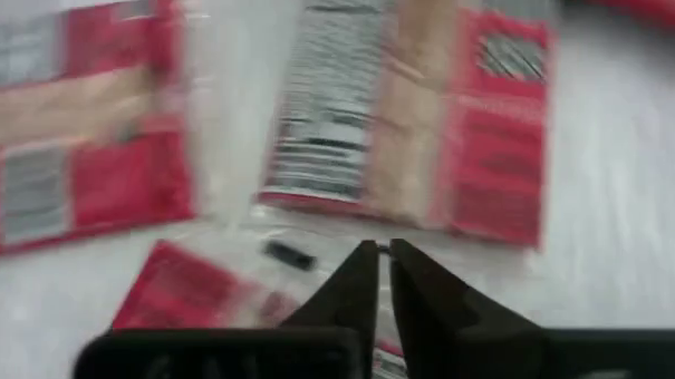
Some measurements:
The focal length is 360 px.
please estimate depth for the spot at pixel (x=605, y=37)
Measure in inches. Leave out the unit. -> 5.8
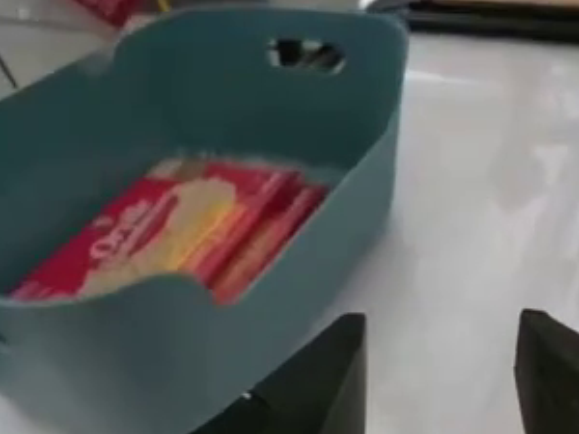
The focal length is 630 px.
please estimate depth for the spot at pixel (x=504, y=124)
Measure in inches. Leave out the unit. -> 19.2
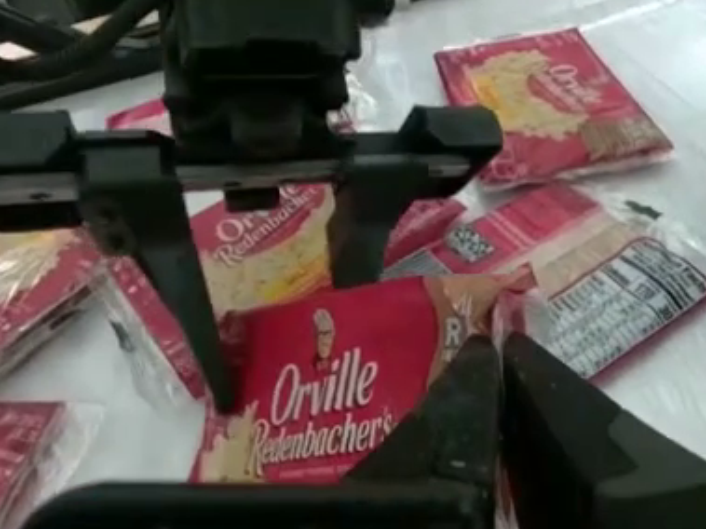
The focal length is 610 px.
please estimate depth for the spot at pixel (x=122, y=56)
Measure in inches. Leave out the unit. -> 19.9
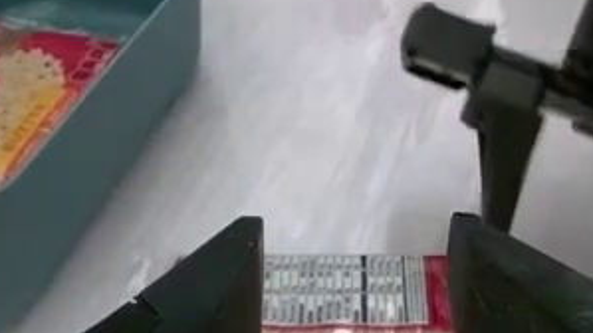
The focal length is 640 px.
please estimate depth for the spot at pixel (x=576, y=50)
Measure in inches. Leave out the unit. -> 9.7
